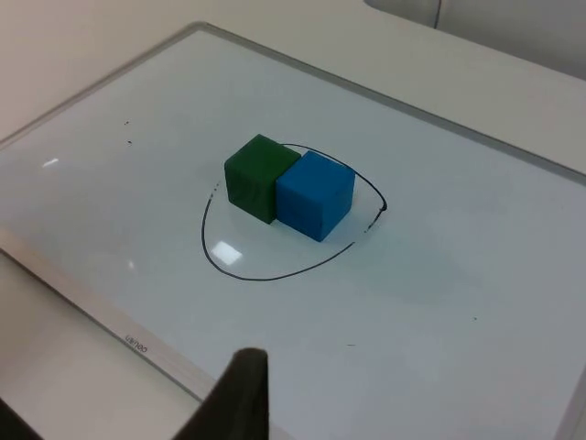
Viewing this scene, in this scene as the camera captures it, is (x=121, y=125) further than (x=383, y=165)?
Yes

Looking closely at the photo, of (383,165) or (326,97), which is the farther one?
(326,97)

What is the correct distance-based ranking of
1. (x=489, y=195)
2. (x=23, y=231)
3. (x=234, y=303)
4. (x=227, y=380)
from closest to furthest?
(x=227, y=380) < (x=234, y=303) < (x=23, y=231) < (x=489, y=195)

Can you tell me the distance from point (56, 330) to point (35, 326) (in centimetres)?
1.8

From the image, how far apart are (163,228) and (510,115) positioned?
0.401 m

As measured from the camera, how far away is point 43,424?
1.263ft

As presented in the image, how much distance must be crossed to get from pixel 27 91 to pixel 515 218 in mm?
541

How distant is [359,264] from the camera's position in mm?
478

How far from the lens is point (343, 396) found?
0.398 meters

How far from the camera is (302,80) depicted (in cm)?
66.2

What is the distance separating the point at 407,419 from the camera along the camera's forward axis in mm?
388

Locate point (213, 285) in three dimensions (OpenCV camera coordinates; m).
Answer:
(-0.065, 0.041, 0.461)

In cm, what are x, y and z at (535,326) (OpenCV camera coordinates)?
(18.9, 7.1, 43.9)

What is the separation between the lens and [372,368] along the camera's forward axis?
0.412m

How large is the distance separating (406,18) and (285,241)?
48.3 cm

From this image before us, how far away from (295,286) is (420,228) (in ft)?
0.431

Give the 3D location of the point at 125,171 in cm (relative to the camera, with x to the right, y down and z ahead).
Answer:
(-16.4, -6.3, 55.3)

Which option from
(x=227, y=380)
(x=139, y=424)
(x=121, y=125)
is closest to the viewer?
(x=227, y=380)

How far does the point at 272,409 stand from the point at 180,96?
15.32 inches

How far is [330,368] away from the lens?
1.353 feet

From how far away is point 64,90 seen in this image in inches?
25.33

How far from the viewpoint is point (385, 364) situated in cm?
41.5

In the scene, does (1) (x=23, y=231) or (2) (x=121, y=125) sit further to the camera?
(2) (x=121, y=125)
